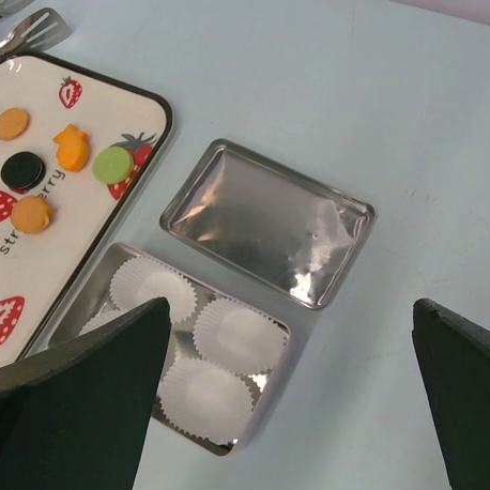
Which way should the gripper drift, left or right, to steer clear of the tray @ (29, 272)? Right.
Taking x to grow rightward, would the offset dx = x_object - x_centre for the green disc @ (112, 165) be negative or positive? Negative.
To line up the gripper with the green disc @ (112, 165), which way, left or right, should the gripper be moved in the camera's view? Left.
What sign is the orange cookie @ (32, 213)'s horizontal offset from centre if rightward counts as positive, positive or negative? Negative.
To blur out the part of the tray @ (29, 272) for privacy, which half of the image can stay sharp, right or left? Right.
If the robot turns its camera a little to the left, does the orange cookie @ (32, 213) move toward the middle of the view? Yes.
